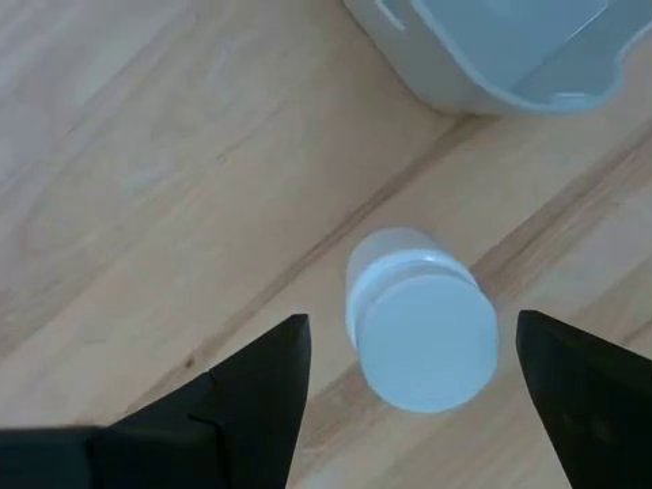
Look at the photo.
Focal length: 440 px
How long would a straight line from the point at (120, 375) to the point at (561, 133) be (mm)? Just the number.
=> 201
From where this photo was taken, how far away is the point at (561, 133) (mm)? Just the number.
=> 162
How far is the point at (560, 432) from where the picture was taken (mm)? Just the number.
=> 82
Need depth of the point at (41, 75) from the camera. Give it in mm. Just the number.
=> 167
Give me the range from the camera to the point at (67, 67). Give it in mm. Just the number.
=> 166
